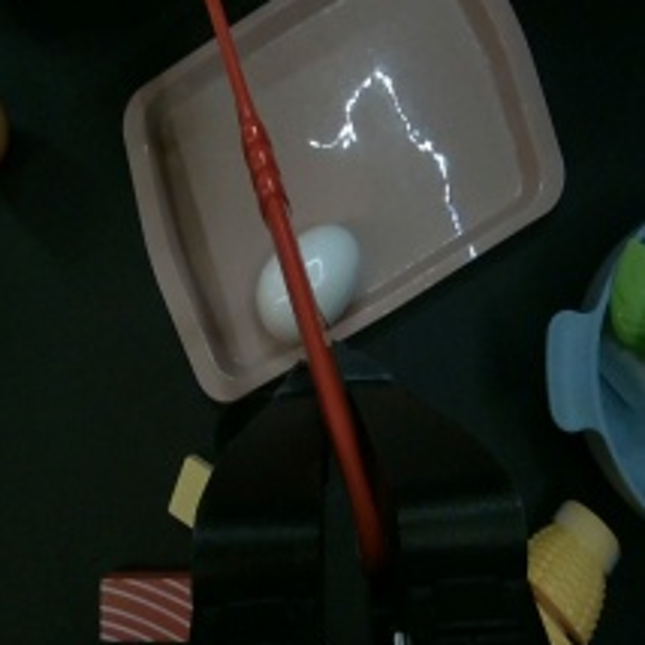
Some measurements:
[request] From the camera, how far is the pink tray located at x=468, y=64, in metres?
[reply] 0.285 m
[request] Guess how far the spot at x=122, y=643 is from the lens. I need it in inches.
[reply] 10.9 in
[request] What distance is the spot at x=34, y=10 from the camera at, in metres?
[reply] 0.320 m
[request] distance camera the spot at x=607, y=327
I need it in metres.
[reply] 0.222 m
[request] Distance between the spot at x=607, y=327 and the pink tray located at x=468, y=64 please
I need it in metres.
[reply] 0.141 m
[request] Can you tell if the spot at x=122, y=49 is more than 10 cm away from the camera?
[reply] Yes
